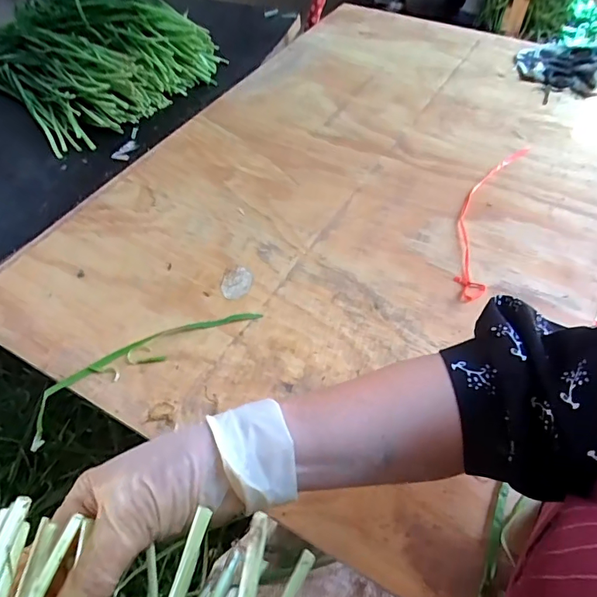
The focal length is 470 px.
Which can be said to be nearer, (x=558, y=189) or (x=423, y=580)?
(x=423, y=580)

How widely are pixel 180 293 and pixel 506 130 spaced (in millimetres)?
542

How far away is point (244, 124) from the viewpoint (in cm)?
71.5

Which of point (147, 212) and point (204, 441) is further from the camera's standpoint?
point (147, 212)

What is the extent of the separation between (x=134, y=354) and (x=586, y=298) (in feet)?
1.569

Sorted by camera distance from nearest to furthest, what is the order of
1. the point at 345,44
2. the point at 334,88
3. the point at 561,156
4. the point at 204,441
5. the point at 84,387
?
the point at 204,441
the point at 84,387
the point at 561,156
the point at 334,88
the point at 345,44

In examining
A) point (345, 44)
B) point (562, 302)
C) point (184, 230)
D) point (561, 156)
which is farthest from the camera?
point (345, 44)

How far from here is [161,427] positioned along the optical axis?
416mm

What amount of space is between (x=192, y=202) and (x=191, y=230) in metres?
0.055

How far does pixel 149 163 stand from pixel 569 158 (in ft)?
1.953

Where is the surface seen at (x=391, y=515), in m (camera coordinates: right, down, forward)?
(0.074, 0.173, 0.360)

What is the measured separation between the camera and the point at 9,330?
499 millimetres

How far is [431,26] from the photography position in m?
0.946

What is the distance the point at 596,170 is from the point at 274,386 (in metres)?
0.546

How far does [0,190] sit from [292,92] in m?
0.458

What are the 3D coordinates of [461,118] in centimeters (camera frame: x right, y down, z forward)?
(25.0, -27.3, 72.4)

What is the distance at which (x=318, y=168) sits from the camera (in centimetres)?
64.9

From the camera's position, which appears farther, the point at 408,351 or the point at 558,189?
the point at 558,189

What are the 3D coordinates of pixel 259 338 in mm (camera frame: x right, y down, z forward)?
(-39, 42, 472)

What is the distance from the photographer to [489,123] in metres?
0.721

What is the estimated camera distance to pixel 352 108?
2.423 ft

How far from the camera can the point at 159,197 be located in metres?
0.625

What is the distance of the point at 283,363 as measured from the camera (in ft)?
1.485
